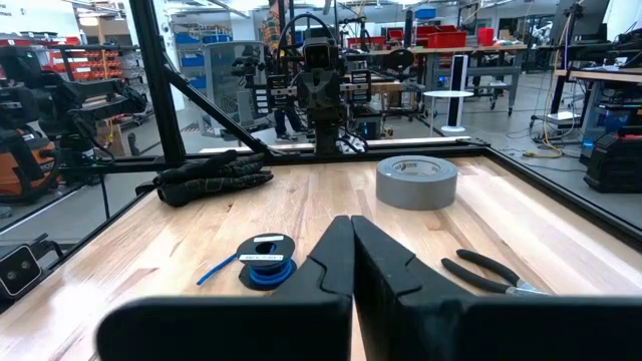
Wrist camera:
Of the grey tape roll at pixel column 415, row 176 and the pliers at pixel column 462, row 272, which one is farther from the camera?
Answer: Farther: the grey tape roll
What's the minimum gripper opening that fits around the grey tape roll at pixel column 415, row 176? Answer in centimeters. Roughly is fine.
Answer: roughly 12 cm
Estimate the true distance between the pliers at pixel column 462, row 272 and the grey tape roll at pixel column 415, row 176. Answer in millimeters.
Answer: I'd say 187 mm.
